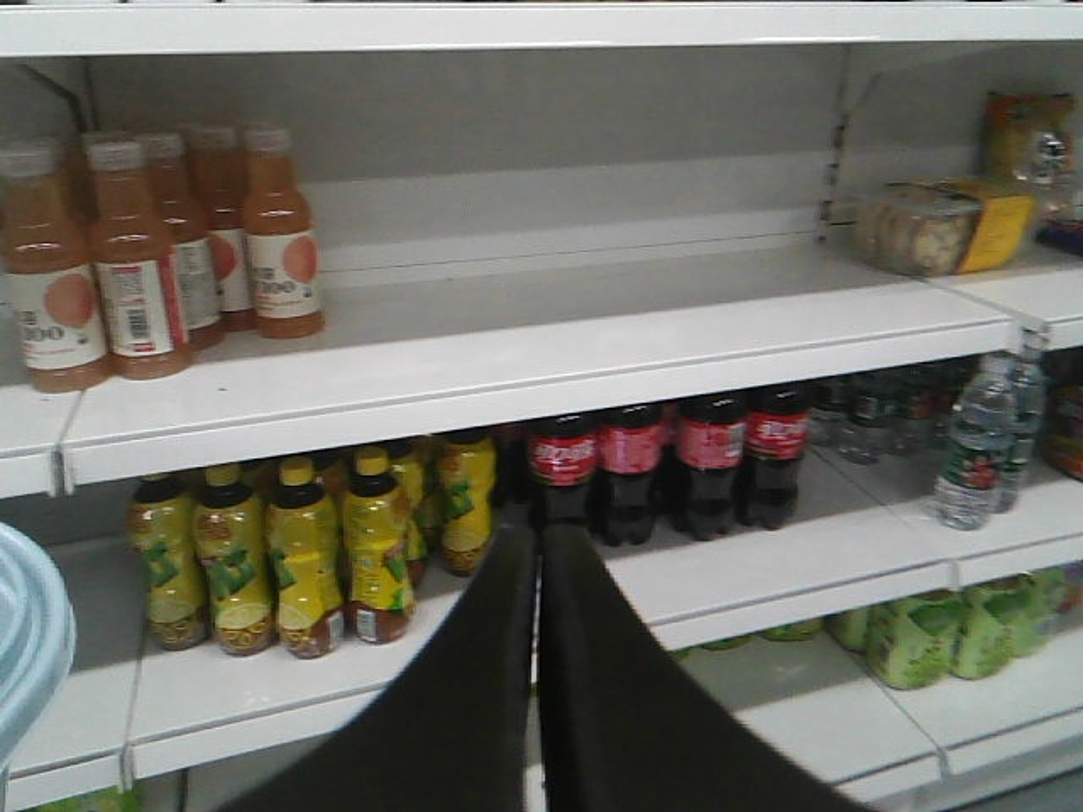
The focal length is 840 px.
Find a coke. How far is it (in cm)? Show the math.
Position in the image: (765, 489)
Edge pixels: (745, 450), (800, 459)
Size in pixels = √((800 − 745)² + (459 − 450)²) = 56 px
Real size ≈ 6.7 cm
Depth = focal length × real size / size in pixels = 840 × 6.7 / 56 = 100.5 cm
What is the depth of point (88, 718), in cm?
77.0
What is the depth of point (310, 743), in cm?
100.7
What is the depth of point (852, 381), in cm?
116.8
